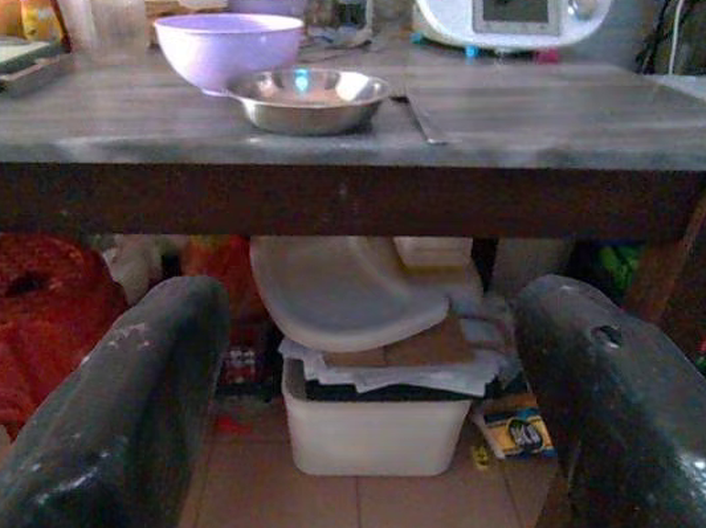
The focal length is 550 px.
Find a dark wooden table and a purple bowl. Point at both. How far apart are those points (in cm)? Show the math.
Dark wooden table: pixel (309, 197), depth ≈ 43.3 cm
Purple bowl: pixel (227, 48), depth ≈ 46.5 cm
Offset across the image ≈ 15.3 cm
Depth offset = 46.5 - 43.3 = 3.2 cm
Total distance = √(offset across the image² + depth offset²) = √(15.3² + 3.2²) = 15.6 cm
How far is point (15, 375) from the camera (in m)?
0.58
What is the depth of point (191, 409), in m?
0.08
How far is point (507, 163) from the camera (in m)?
0.43
